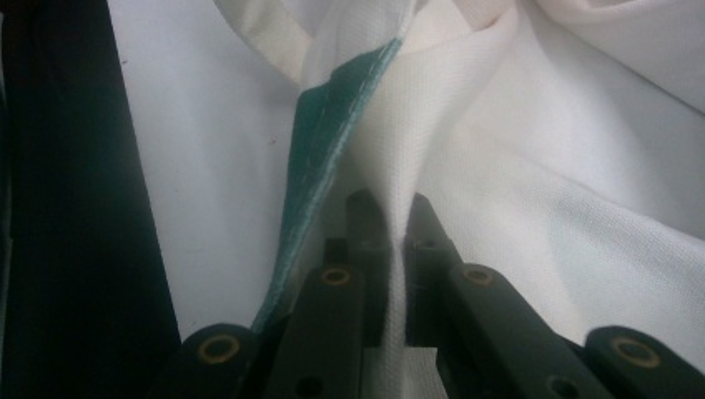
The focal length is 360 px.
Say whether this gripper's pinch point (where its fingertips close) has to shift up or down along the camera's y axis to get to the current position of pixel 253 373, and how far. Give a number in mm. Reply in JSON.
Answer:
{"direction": "down", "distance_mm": 20}

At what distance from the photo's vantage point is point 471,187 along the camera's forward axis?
12.7 centimetres

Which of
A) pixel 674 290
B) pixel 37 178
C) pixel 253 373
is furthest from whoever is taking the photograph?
pixel 37 178

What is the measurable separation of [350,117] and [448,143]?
66mm

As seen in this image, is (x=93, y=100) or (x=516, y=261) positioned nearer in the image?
(x=516, y=261)

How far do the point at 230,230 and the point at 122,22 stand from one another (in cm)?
10.8

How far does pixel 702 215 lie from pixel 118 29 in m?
0.256

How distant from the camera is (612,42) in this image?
5.95 inches

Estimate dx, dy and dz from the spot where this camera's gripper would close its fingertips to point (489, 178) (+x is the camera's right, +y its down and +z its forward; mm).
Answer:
(39, -14, 14)

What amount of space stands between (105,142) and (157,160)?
0.076 ft

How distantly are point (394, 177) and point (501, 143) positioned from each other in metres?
0.057

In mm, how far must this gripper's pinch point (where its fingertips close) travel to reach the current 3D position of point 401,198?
19

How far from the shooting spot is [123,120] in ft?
0.481

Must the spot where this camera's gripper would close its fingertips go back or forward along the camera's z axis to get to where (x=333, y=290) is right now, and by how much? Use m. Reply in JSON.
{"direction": "back", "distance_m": 0.045}

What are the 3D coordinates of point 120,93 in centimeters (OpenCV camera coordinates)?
(-9.6, -4.4, 14.9)

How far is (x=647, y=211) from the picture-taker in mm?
143

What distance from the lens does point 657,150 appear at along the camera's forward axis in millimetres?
150

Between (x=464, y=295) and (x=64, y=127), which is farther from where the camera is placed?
(x=64, y=127)

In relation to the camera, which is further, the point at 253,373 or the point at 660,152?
the point at 660,152

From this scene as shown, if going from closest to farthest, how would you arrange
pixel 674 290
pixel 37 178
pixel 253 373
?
pixel 253 373, pixel 674 290, pixel 37 178

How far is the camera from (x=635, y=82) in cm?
15.4

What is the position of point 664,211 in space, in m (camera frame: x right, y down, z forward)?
(0.125, 0.005, 0.144)

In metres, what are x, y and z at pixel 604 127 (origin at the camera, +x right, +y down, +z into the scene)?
(0.099, -0.028, 0.141)

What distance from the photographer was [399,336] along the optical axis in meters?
0.079

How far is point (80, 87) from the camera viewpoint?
0.150m

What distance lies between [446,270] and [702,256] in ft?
0.310

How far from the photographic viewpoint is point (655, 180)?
5.81 inches
